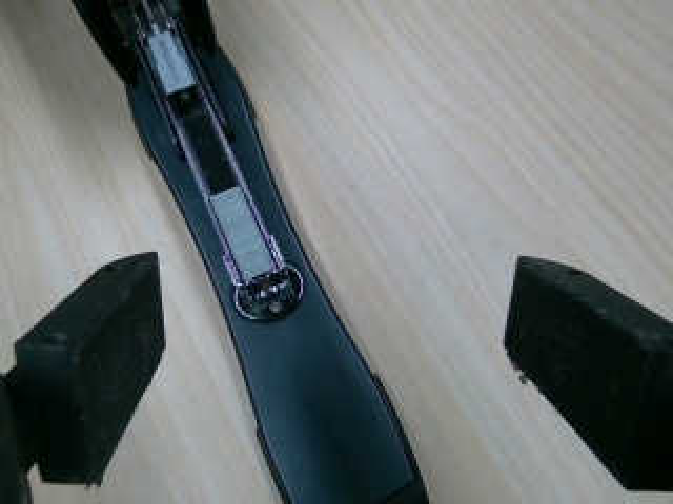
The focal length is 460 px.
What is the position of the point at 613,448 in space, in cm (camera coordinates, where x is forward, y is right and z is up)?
(7.4, 4.2, -3.0)

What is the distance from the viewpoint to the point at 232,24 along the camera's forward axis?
236mm

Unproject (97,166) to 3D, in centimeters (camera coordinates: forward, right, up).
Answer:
(20.8, -11.4, 4.1)

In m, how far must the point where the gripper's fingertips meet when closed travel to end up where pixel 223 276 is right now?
0.08

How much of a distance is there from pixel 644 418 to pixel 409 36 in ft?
0.70

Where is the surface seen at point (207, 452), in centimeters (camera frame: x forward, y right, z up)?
(17.2, -5.0, -7.8)

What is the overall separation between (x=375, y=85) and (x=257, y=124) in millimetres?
61

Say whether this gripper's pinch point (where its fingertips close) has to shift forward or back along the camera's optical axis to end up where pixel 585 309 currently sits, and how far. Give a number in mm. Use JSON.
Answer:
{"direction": "back", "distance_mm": 34}

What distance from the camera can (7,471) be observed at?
0.152 ft

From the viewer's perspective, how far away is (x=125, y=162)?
0.685 feet

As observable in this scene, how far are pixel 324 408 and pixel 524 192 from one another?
0.13 meters

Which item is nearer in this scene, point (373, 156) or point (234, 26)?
point (373, 156)

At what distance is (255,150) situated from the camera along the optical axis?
195 millimetres

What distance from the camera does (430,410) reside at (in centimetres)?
18.2

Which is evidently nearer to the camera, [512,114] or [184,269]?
[184,269]

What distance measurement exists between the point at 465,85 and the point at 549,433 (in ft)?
0.52

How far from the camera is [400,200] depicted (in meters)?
0.21

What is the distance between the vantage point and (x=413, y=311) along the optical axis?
0.19 meters

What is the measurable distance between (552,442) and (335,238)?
0.378 ft

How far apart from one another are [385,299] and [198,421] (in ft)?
0.30

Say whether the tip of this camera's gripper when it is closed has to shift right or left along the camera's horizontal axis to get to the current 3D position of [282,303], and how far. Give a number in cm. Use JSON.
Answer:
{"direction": "left", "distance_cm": 1.9}

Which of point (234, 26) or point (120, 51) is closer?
point (120, 51)

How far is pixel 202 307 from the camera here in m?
0.19

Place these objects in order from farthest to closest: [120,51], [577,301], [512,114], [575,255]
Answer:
1. [512,114]
2. [575,255]
3. [120,51]
4. [577,301]

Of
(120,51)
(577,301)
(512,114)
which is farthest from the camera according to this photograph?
(512,114)

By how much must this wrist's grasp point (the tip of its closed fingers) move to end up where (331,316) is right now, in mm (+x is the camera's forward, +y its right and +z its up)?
(63, 0, -18)

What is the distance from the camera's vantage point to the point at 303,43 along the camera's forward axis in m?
0.23
